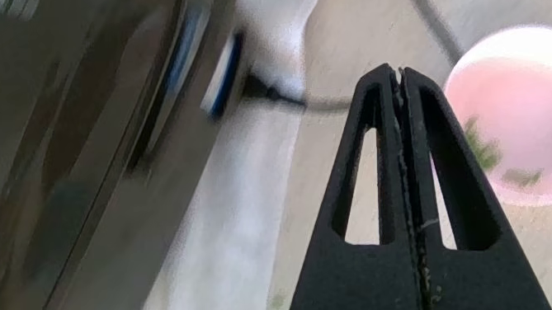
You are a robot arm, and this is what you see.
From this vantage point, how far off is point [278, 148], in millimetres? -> 410 mm.
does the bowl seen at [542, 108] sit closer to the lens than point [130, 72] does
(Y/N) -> N.
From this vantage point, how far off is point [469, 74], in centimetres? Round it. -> 37 cm.
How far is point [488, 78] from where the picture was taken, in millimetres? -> 372 mm.
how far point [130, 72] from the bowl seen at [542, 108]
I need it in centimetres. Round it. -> 28 cm.
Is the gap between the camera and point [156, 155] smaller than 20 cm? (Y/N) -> N.
